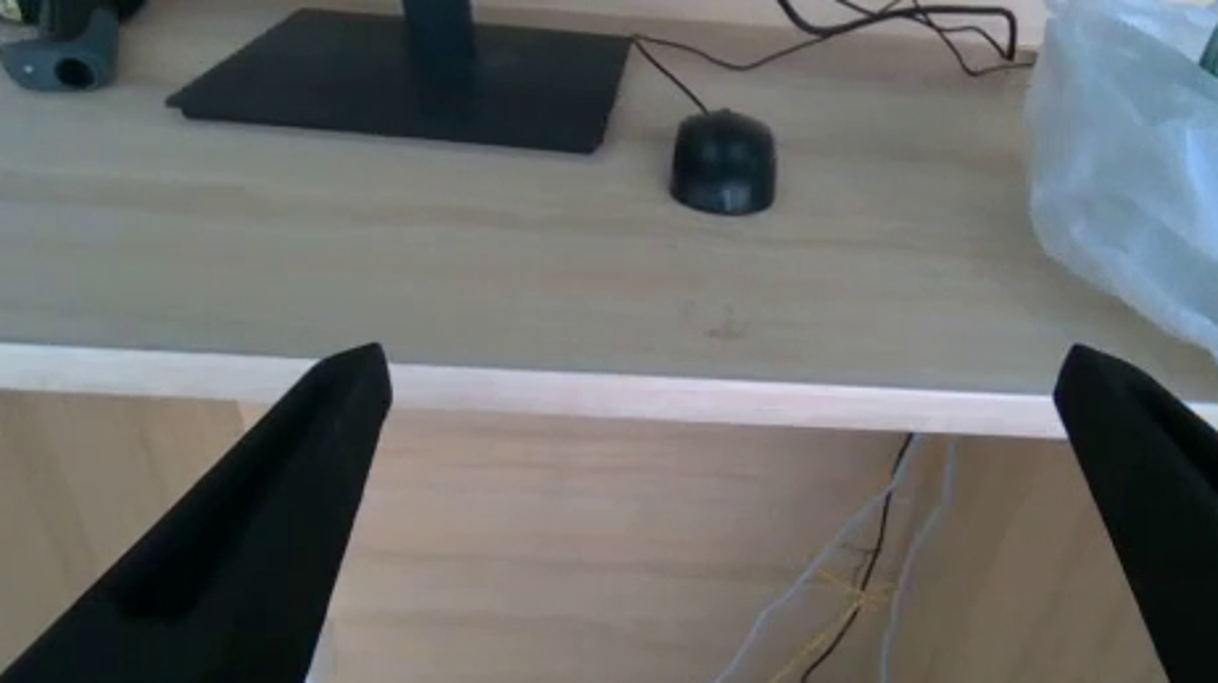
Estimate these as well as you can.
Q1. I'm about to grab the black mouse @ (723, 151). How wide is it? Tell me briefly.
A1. The black mouse @ (723, 151): about 0.049 m.

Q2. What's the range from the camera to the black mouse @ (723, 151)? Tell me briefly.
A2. About 0.403 m.

